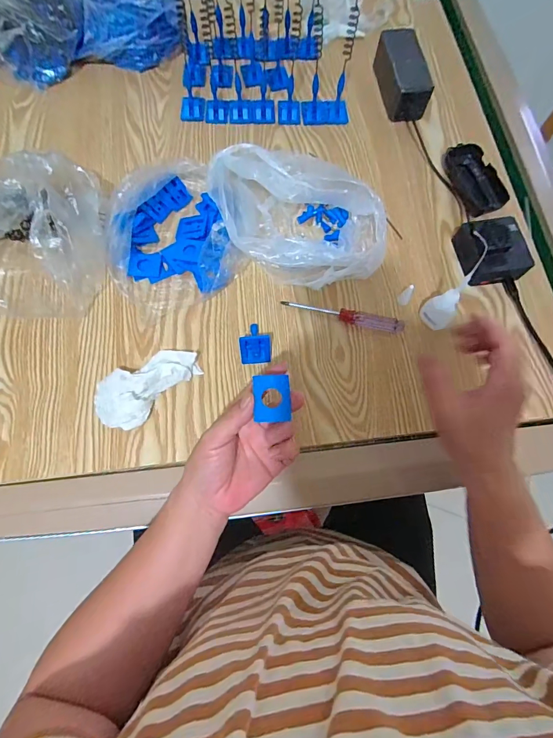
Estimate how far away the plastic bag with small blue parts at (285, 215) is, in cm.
46.8
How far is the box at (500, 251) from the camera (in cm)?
47.7
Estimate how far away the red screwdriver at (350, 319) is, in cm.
46.5
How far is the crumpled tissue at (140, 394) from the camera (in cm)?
42.6
